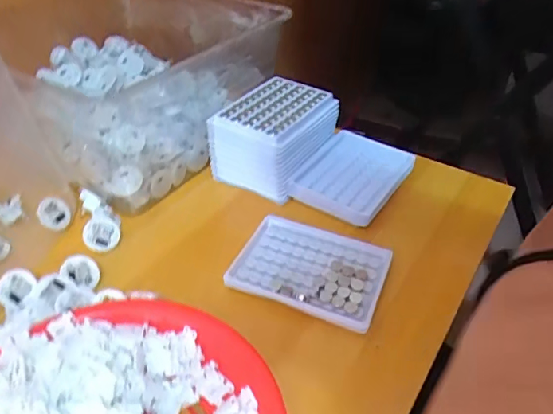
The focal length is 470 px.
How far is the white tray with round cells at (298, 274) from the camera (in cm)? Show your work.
Edge pixels: (244, 246), (380, 294)
Actual size ≈ 12.9 cm
Apparent size = √((380 − 244)² + (294 − 246)²) = 144 px
Distance = focal length × actual size / apparent size = 470 × 12.9 / 144 = 42.1 cm
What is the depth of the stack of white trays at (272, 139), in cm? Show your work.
Edge pixels: (212, 115), (314, 153)
Actual size ≈ 12.3 cm
Apparent size = √((314 − 212)² + (153 − 115)²) = 109 px
Distance = focal length × actual size / apparent size = 470 × 12.3 / 109 = 53.0 cm
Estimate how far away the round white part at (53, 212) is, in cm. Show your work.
Edge pixels: (36, 214), (71, 214)
Actual size ≈ 3.5 cm
Apparent size = 71 − 36 = 35 px
Distance = focal length × actual size / apparent size = 470 × 3.5 / 35 = 47.0 cm
